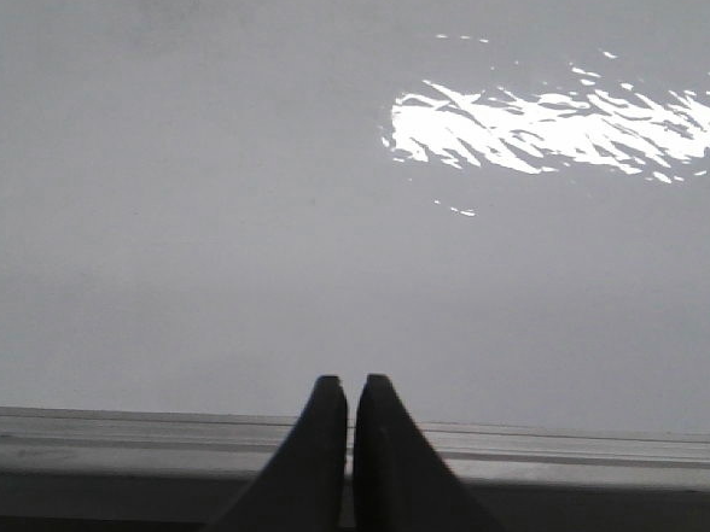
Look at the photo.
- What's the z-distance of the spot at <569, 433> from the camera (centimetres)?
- 20.0 cm
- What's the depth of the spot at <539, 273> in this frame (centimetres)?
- 21.6 cm
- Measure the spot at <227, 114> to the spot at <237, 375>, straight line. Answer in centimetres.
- 10.0 cm
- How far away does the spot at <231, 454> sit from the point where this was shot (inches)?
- 7.4 in
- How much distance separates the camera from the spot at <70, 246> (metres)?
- 0.213 m
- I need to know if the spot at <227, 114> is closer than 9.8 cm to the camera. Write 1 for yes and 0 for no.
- 0
